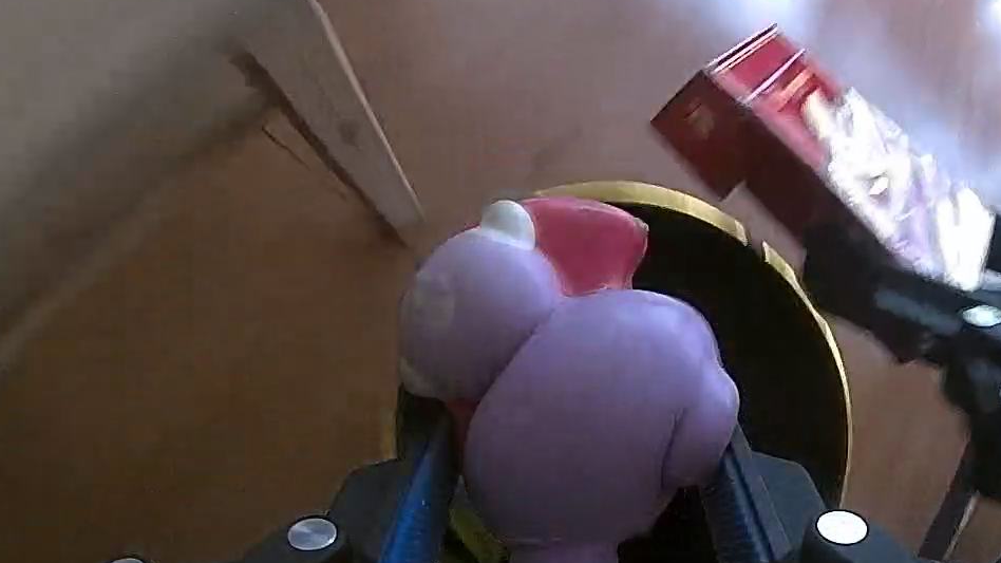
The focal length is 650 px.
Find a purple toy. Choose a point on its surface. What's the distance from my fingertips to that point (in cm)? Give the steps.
Where the fingertips would meet: pixel (566, 417), depth ≈ 13.1 cm
Purple toy: pixel (604, 399), depth ≈ 9.5 cm
Forward = object depth - fingertip depth = 9.5 - 13.1 = -3.6 cm
Right of the fingertips ≈ 0.6 cm
Down from the fingertips ≈ -1.2 cm
Distance = √(forward² + right² + down²) = √((-3.6)² + 0.6² + (-1.2)²) = 3.8 cm
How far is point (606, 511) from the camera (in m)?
0.096
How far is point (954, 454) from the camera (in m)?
0.657
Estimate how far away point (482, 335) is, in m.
0.103
